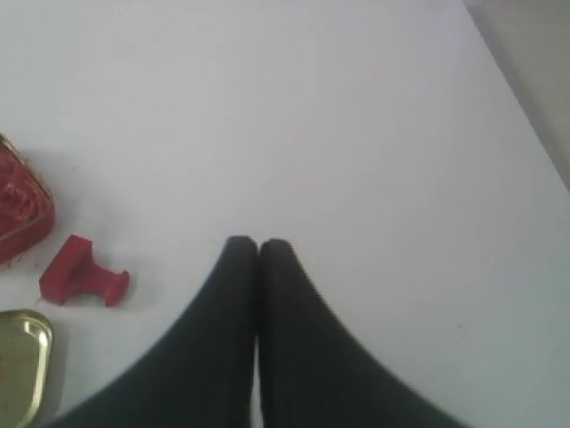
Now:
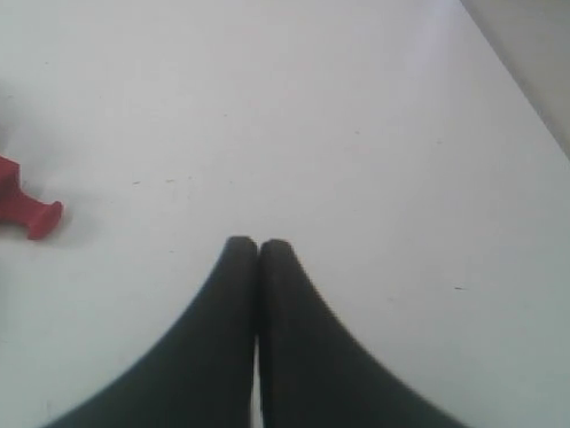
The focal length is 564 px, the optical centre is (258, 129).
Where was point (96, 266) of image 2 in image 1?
[162, 326]
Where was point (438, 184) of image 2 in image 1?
[447, 222]
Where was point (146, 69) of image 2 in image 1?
[184, 127]
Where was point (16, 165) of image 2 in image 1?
[89, 243]
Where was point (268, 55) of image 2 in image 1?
[291, 100]
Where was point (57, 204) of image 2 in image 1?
[125, 273]
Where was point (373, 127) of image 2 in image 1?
[388, 169]
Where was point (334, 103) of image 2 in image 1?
[352, 146]
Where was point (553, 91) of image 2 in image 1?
[559, 108]
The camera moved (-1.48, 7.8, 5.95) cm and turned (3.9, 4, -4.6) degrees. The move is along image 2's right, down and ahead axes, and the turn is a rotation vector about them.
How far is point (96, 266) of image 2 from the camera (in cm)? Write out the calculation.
Match in image 1: (162, 326)
Lens distortion: small
Without the rotation = (162, 326) rotated by (-3.9, -4, 4.6) degrees = (100, 363)
Disparity in y = 363 - 266 = 97 px
Pixels from centre = 363 - 129 = 234 px
Depth = (focal length * move down - pixels from centre * move ahead) / disparity = (564 * 7.8 - 234 * 5.95) / 97 = (4399.2 - 1392.3) / 97 = 3006.9 / 97 = 31.0 cm
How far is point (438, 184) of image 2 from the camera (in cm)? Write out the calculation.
Match in image 1: (447, 222)
Lens distortion: small
Without the rotation = (447, 222) rotated by (-3.9, -4, 4.6) degrees = (397, 273)
Disparity in y = 273 - 184 = 89 px
Pixels from centre = 273 - 129 = 144 px
Depth = (focal length * move down - pixels from centre * move ahead) / disparity = (564 * 7.8 - 144 * 5.95) / 89 = (4399.2 - 856.8) / 89 = 3542.4 / 89 = 39.8 cm
